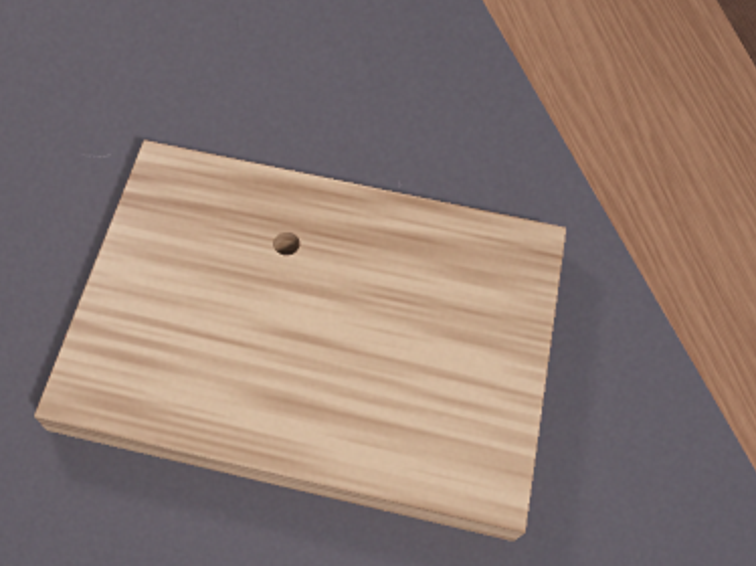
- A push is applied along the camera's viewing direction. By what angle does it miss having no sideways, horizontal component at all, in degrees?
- 29°.
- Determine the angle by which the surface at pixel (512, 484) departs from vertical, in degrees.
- 90°.
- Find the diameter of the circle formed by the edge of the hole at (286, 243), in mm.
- 10 mm.
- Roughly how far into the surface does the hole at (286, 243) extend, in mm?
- 13 mm.
